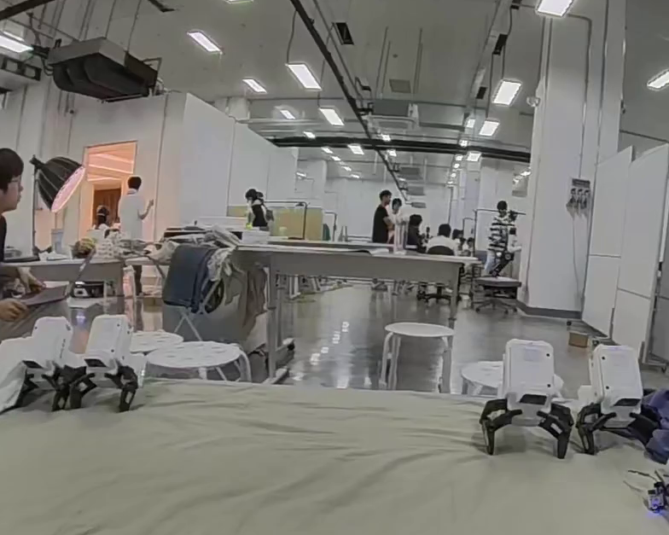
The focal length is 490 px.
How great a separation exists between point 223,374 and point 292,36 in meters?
7.114

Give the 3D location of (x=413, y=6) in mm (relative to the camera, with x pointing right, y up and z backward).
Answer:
(910, 4000, -6800)

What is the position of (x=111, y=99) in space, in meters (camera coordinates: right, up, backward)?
(-3.667, 2.746, -7.253)

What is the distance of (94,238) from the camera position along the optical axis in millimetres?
2915

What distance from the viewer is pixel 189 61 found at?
7591 millimetres

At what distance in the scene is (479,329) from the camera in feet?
16.051

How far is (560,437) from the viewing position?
0.714 metres

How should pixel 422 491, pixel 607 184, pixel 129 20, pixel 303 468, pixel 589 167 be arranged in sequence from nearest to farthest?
pixel 422 491, pixel 303 468, pixel 607 184, pixel 589 167, pixel 129 20

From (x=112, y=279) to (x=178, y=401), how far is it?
1988mm

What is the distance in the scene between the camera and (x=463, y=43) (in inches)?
282.60

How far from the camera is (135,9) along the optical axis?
22.316 ft

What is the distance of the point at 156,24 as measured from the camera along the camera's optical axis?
7146mm

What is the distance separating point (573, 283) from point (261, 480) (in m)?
5.737

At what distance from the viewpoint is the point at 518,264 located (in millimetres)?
6432

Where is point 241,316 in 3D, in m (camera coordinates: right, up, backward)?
(-0.531, -0.258, -2.770)

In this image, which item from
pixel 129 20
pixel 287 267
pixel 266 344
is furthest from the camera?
pixel 129 20

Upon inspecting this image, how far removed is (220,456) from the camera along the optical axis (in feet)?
2.353

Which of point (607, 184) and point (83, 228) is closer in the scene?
point (607, 184)

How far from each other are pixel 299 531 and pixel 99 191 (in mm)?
7863

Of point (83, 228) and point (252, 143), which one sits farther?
point (252, 143)

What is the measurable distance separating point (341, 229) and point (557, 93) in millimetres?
3732

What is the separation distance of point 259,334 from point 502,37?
601.3 cm

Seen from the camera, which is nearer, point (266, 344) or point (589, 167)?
point (266, 344)
